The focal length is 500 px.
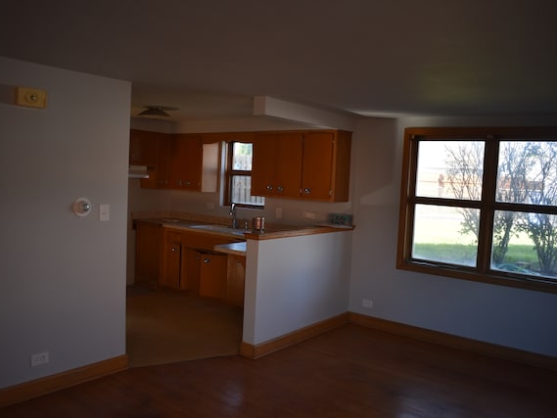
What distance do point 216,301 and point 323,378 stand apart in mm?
2402

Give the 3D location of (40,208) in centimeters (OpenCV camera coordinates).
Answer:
(-160, -1, 342)

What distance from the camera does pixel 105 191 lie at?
379cm

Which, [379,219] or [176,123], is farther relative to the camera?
[176,123]

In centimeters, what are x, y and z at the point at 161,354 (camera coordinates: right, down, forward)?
(-100, 124, 431)

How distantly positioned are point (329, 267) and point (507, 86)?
8.60ft

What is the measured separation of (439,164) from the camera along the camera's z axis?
5039 mm

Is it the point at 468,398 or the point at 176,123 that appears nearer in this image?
the point at 468,398

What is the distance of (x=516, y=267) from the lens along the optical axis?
4.65m

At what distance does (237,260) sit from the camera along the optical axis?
18.6ft

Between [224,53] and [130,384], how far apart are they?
247 centimetres

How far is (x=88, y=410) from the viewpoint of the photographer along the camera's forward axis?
329cm

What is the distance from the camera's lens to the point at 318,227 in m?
5.34

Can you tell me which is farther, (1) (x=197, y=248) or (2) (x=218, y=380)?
(1) (x=197, y=248)

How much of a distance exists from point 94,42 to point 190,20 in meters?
0.79

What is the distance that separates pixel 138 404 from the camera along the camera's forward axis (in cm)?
340

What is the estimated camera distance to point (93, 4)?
6.64 feet

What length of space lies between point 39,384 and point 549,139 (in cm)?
452

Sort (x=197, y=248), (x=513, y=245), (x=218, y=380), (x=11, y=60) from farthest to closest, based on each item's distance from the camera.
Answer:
(x=197, y=248) > (x=513, y=245) > (x=218, y=380) > (x=11, y=60)

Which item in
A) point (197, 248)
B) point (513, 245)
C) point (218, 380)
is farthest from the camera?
point (197, 248)

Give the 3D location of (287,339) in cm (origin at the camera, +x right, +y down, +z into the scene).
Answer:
(8, 122, 470)

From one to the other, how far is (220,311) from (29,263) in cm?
265

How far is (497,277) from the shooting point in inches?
184
